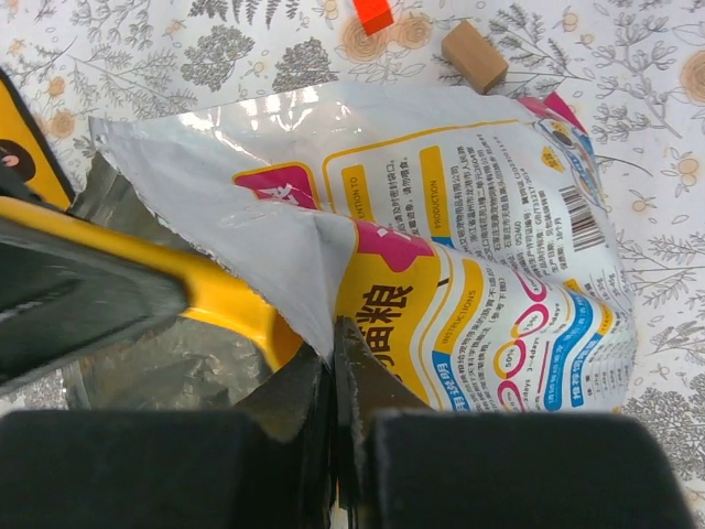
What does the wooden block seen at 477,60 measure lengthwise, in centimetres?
5.4cm
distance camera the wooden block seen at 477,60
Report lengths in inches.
14.1in
